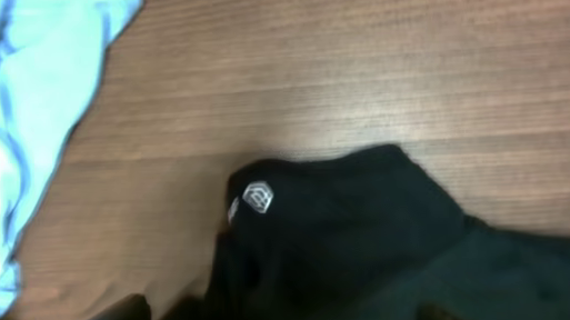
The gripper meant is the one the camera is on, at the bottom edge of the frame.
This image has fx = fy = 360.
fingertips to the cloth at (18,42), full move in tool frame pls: Left: 18.6 centimetres / up: 5.3 centimetres / forward: 19.7 centimetres
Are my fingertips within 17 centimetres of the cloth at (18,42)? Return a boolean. False
